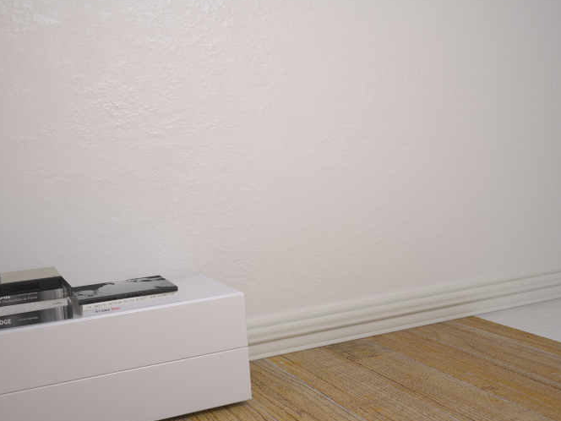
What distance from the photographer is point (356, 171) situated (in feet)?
11.5

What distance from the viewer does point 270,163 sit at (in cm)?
331

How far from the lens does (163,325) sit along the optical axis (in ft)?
8.59

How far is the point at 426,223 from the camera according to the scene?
368cm

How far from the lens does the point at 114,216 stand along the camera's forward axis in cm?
305

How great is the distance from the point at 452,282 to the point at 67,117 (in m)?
2.03

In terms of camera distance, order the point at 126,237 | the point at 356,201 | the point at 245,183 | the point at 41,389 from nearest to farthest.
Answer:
the point at 41,389 → the point at 126,237 → the point at 245,183 → the point at 356,201

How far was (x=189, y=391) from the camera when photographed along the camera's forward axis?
2.67 meters

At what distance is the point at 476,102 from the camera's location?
12.3 ft

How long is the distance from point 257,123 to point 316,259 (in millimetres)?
686

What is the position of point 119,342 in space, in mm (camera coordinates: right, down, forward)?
(-545, 448, 2558)

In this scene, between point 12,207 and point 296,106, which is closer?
point 12,207

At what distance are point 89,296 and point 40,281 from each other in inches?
7.6

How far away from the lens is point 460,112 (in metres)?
3.72

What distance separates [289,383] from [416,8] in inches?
73.4

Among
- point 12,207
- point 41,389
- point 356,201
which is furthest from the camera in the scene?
point 356,201

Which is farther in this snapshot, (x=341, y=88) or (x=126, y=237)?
(x=341, y=88)

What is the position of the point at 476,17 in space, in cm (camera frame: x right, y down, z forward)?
(98, -97, 372)

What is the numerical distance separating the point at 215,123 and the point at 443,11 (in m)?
1.31

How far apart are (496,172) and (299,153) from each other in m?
1.13

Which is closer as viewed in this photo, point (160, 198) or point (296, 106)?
point (160, 198)

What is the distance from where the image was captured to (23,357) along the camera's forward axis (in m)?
2.43

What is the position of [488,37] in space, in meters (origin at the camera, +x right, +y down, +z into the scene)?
(1.06, -0.88, 3.76)
